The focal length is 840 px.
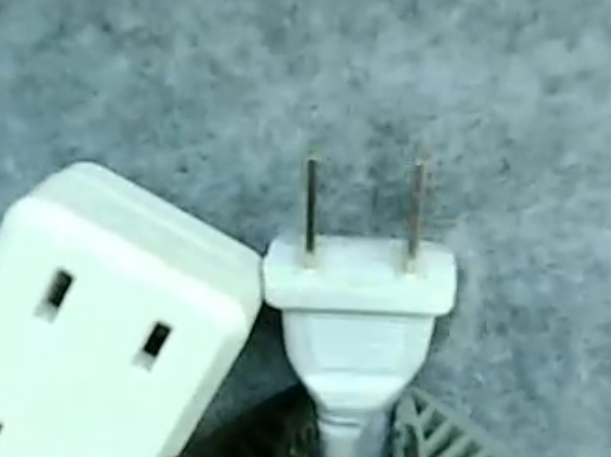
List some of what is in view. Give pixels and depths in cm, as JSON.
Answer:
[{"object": "white two-prong plug", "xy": [361, 301], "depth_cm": 10.5}, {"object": "white outlet block", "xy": [73, 368], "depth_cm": 9.8}]

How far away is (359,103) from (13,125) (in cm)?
4.3

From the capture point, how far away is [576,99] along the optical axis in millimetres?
103

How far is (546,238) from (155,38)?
5.5cm

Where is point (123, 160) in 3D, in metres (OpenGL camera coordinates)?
(-0.023, 0.008, -0.108)

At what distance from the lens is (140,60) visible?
0.104 metres

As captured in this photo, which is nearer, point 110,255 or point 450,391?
point 110,255

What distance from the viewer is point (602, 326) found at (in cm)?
11.1

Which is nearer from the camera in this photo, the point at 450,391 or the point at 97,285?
the point at 97,285

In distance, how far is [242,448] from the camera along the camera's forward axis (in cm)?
10.8

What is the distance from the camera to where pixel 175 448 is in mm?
102

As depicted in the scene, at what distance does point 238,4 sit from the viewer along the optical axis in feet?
0.335

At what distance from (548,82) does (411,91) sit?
0.66 inches

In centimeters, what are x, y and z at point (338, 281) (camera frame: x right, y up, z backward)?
(0.4, -0.7, -10.5)

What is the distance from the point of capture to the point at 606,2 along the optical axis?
0.100m

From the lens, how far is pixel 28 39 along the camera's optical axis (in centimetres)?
10.4

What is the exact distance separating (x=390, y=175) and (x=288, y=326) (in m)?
0.024
